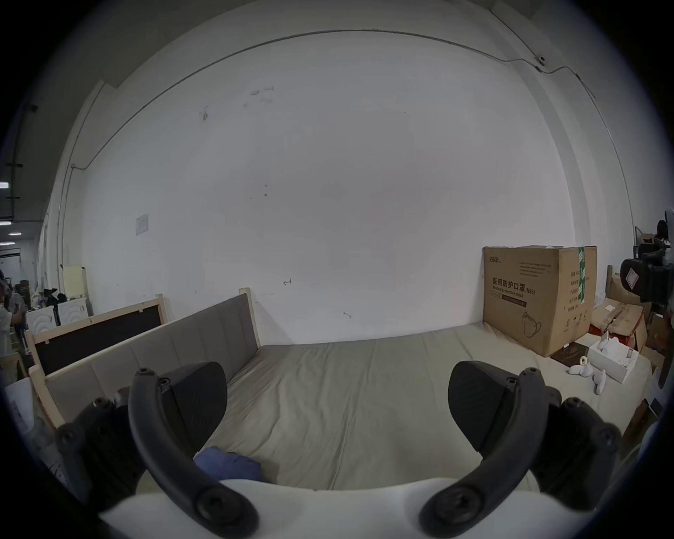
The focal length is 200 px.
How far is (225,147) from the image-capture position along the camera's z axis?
3.588 ft

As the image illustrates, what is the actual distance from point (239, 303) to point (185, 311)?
637 millimetres

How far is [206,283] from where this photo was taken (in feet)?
3.89

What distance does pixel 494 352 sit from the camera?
716mm

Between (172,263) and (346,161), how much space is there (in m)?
1.44

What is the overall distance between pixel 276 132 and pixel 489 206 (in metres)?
1.50

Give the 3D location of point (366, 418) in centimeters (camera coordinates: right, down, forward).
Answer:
(9.4, 47.5, 52.3)

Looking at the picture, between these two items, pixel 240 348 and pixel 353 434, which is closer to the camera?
pixel 353 434

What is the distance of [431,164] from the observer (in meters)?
1.04

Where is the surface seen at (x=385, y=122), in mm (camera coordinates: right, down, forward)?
(312, -951, 1029)

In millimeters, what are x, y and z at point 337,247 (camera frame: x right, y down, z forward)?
(3, -132, 1130)

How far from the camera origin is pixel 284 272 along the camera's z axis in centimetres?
115.9

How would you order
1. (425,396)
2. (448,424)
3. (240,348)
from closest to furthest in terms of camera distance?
(448,424) < (425,396) < (240,348)

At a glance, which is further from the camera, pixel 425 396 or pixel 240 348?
pixel 240 348

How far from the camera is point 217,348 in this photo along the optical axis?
2.428 ft

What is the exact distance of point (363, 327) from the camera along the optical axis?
1.16m

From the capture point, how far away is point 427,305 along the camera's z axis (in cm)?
112.9

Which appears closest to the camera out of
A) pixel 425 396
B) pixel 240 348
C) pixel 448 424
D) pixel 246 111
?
pixel 448 424

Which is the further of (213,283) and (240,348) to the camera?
(213,283)

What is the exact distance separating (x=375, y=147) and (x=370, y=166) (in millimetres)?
139

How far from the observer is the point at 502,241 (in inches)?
41.55

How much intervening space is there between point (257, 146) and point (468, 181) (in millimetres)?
1397

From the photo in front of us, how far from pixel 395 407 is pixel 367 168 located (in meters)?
1.18
